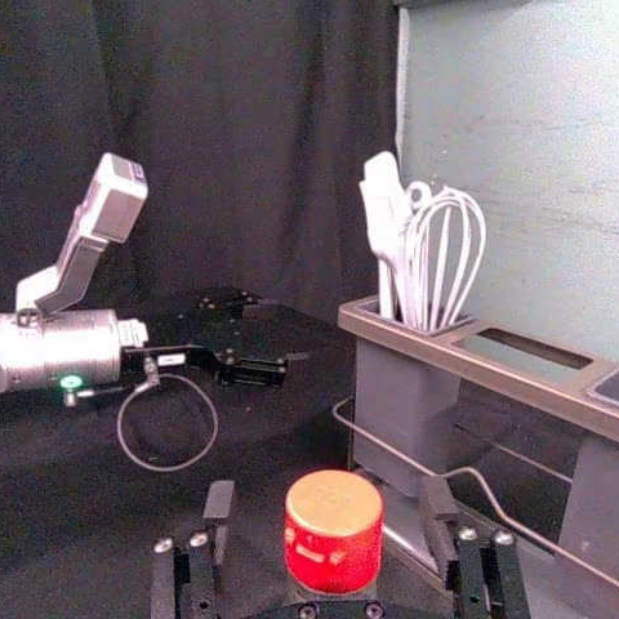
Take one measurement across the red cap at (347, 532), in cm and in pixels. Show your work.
True span ≈ 2.9 cm
Endpoints: (284, 532), (382, 532)
Span in pixels = 382 − 284 = 98 px
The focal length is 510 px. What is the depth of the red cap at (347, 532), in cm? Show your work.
Distance = focal length × true span / span in pixels = 510 × 2.9 / 98 = 15.1 cm
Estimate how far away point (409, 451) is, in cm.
33.2
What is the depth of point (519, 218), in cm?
80.7
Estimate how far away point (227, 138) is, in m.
0.837
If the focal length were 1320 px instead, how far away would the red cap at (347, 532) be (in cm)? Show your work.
Distance = focal length × true span / span in pixels = 1320 × 2.9 / 98 = 39.1 cm
